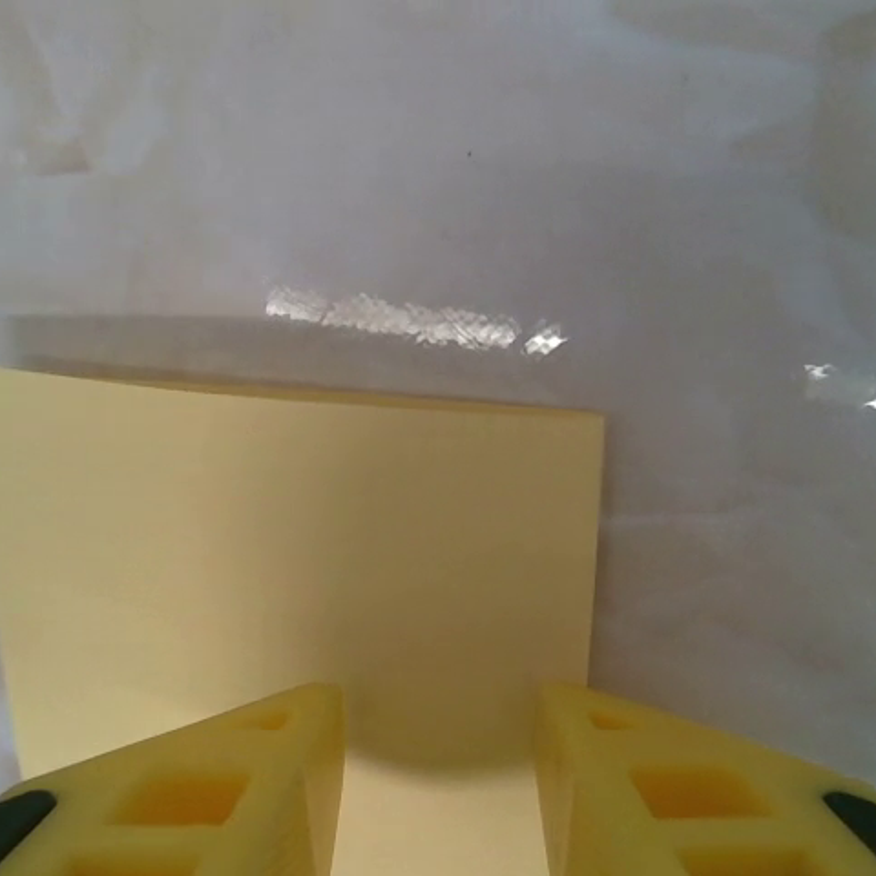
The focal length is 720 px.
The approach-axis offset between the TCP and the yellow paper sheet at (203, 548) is 2.0 cm.
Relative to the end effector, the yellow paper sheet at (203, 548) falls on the left.
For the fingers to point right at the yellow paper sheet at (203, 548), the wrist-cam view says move up.
